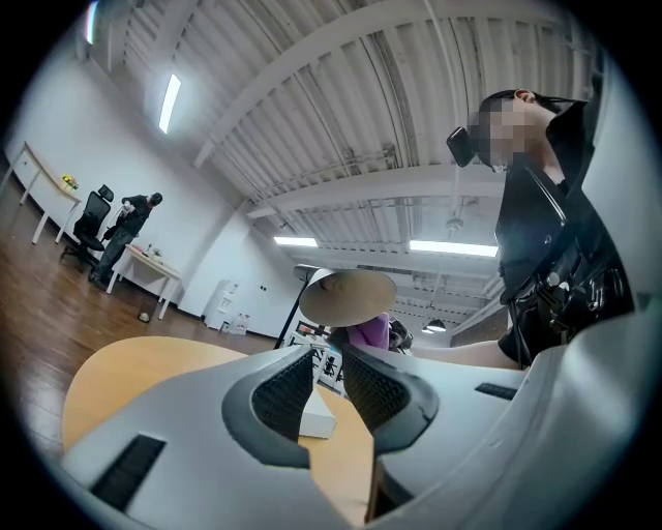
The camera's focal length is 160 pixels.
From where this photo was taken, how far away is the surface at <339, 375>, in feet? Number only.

8.6

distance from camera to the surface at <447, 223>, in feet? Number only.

4.7

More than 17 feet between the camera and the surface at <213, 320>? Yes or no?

no

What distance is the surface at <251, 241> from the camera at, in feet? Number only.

12.3

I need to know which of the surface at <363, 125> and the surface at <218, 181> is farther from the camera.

surface at <218, 181>

